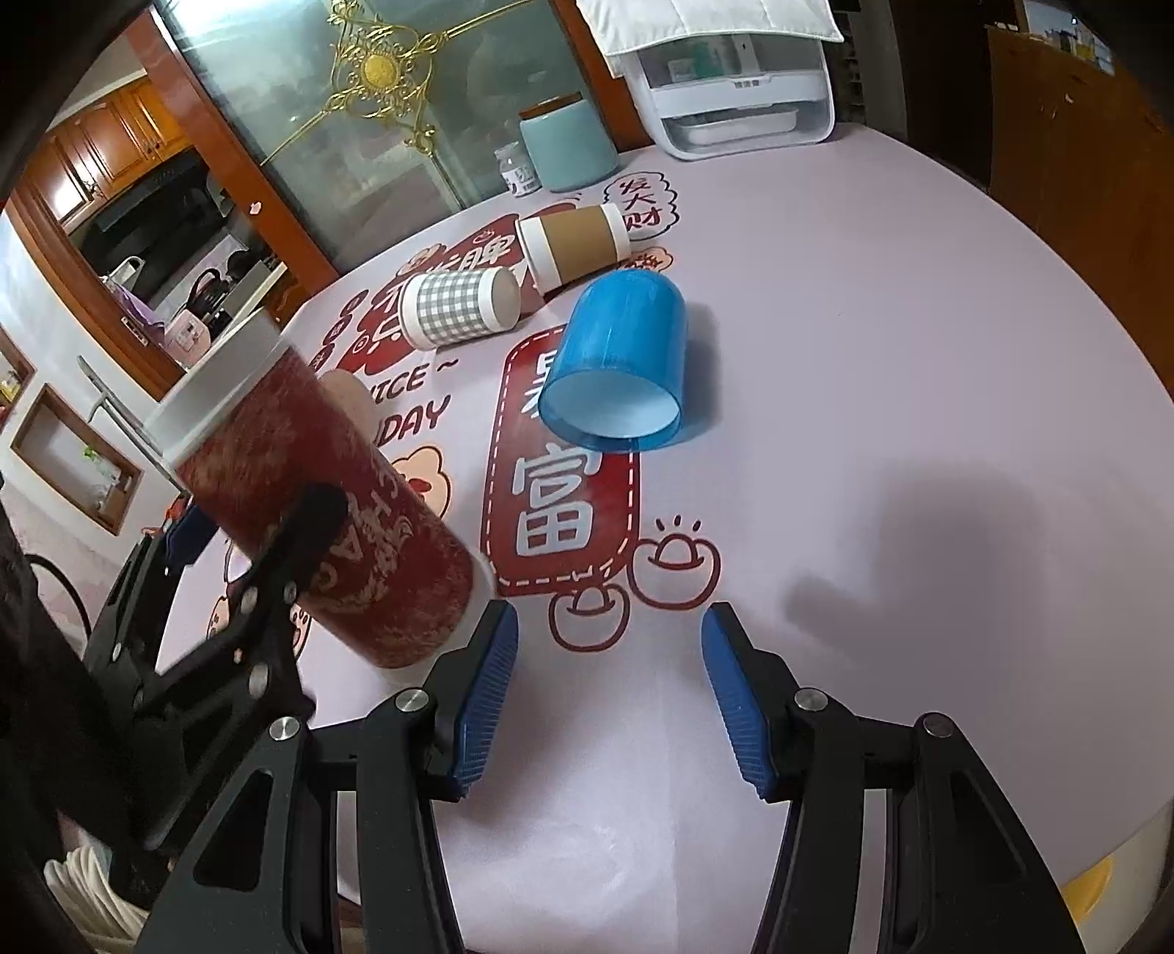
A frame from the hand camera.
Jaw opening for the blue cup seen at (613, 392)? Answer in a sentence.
The real-world width of the blue cup seen at (613, 392) is close to 2.5 inches.
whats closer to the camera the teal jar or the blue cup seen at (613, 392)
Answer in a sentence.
Of the teal jar and the blue cup seen at (613, 392), the lower depth value goes to the blue cup.
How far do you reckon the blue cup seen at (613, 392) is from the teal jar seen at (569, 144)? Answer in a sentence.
distance from the blue cup seen at (613, 392) to the teal jar seen at (569, 144) is roughly 18.8 inches
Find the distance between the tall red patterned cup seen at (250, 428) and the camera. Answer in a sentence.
Seen from the camera, the tall red patterned cup seen at (250, 428) lies at a depth of 4.1 inches.
